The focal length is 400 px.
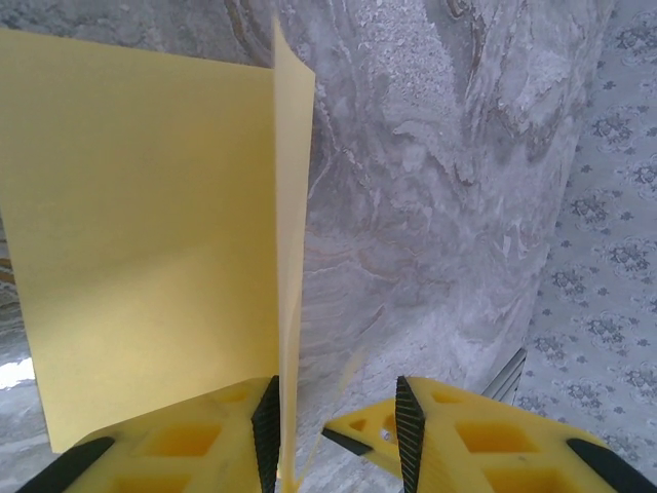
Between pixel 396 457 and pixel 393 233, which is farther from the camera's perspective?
pixel 393 233

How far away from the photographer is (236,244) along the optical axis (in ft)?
0.446

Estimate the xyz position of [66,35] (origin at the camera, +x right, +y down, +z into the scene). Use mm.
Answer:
(-59, -46, 87)

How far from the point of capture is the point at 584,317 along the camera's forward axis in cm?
61.6

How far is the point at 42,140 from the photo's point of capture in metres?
0.089

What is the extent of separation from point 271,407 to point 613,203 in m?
0.651

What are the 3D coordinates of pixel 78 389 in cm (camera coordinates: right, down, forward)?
(-7.0, 3.9, 10.9)

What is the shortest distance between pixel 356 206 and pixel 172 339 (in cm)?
9.9

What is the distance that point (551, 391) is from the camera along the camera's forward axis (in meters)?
0.661

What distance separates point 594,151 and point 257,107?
2.008 feet

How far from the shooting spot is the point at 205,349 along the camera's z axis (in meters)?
0.138

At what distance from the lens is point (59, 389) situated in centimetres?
10.6

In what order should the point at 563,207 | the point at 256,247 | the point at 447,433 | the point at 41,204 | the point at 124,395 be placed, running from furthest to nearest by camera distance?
1. the point at 563,207
2. the point at 256,247
3. the point at 124,395
4. the point at 41,204
5. the point at 447,433

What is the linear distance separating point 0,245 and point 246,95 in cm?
7.6

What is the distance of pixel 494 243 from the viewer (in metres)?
0.371

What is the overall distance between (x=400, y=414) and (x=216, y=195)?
0.082 metres

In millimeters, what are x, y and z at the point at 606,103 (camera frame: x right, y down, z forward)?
(385, -203, 562)

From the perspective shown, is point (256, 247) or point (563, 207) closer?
point (256, 247)

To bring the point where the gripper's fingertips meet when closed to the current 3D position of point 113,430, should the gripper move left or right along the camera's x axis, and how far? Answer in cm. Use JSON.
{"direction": "left", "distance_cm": 3.7}

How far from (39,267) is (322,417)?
16.2 centimetres

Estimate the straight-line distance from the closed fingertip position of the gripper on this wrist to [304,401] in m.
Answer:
0.114

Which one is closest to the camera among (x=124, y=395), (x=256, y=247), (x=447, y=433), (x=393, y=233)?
(x=447, y=433)

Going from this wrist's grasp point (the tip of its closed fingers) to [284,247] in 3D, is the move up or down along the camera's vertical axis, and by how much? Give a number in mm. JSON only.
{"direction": "up", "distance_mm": 35}

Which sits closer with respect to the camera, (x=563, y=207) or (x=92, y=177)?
(x=92, y=177)

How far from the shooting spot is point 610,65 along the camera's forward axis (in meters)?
0.554

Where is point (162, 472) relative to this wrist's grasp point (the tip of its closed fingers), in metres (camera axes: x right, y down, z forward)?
(-0.026, -0.003, -0.036)

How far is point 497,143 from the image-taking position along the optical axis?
310 millimetres
